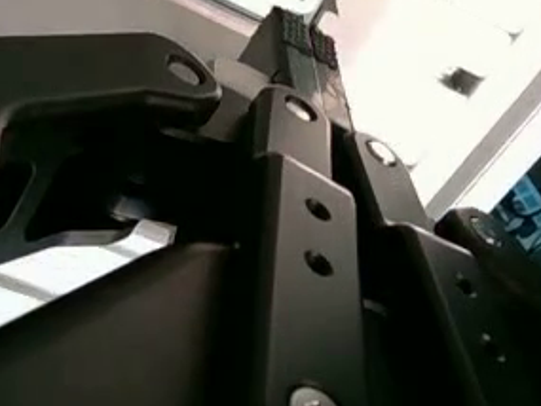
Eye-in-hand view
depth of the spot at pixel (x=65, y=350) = 7.1 cm
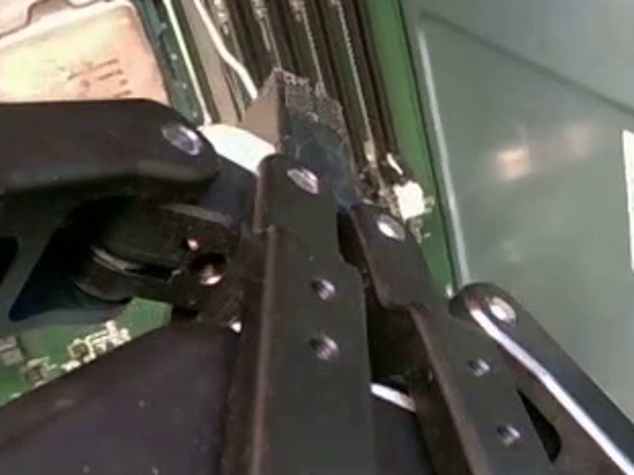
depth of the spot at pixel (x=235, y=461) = 7.3 cm
